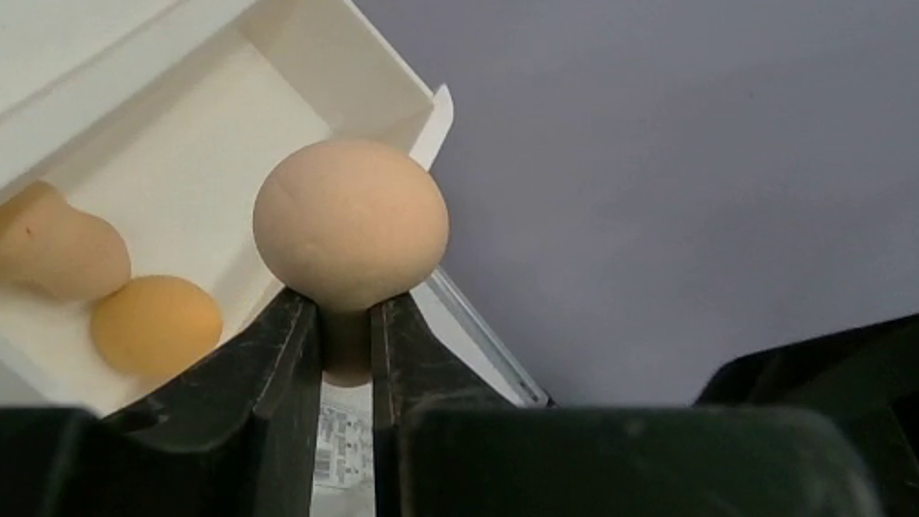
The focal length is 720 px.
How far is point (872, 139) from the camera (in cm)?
47.7
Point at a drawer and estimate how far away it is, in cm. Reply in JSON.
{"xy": [175, 166], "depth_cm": 33.5}
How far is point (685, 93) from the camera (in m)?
0.521
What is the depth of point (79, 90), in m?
0.224
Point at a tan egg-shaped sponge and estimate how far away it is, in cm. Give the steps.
Position in the image: (155, 326)
Edge pixels: (106, 359), (206, 293)
Apparent size = √((206 − 106)² + (359 − 293)²) = 120 px
True size ≈ 4.5 cm
Depth = focal length × true size / apparent size = 720 × 4.5 / 120 = 27.0 cm
